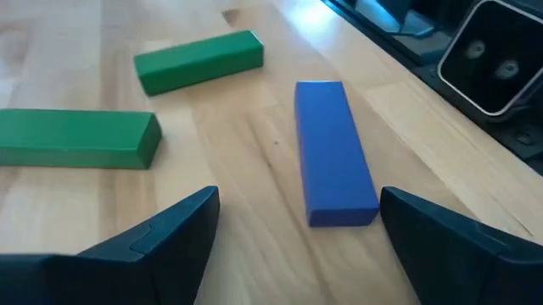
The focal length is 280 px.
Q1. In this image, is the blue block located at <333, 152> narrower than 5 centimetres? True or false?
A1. True

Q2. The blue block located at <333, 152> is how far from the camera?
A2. About 4.5 inches

